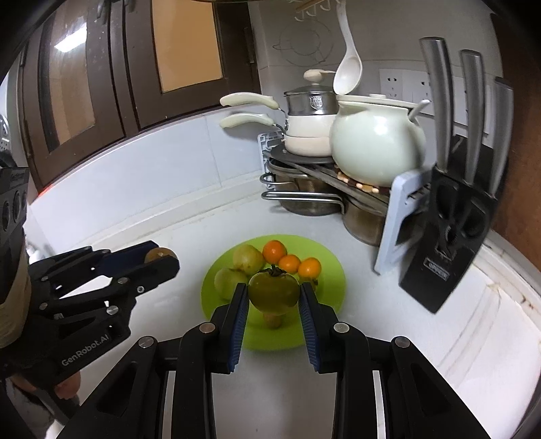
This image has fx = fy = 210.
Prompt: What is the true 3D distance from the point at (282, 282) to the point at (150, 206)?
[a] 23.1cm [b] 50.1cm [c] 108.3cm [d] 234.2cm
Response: [b]

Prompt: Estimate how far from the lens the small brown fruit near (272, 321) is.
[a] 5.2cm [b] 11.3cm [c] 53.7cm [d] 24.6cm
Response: [d]

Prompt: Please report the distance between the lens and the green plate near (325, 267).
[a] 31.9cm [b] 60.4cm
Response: [a]

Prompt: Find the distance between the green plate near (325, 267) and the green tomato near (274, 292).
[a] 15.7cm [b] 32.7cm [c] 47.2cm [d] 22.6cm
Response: [d]

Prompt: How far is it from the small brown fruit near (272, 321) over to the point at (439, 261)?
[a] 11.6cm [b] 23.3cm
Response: [b]

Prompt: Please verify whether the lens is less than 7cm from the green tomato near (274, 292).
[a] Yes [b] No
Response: [b]

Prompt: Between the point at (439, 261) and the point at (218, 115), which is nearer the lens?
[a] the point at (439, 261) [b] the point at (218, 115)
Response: [a]

